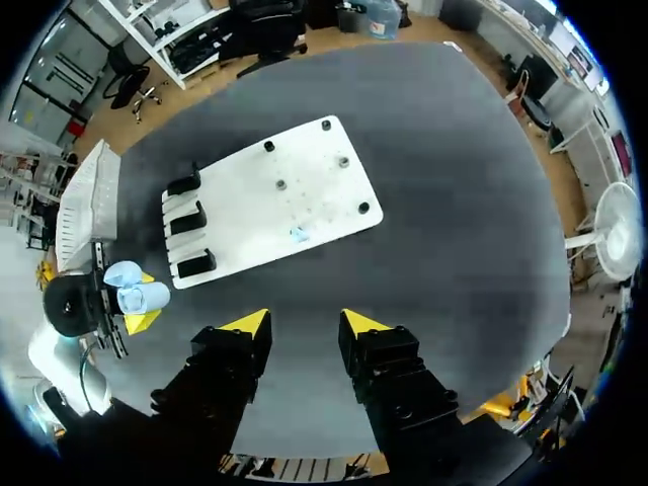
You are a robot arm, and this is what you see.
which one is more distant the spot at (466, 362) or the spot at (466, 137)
spot at (466, 137)
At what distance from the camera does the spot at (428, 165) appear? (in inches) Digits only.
9.5
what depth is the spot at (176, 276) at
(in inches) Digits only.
10.3
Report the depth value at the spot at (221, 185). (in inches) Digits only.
10.6
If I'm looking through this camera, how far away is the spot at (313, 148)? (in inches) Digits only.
10.2
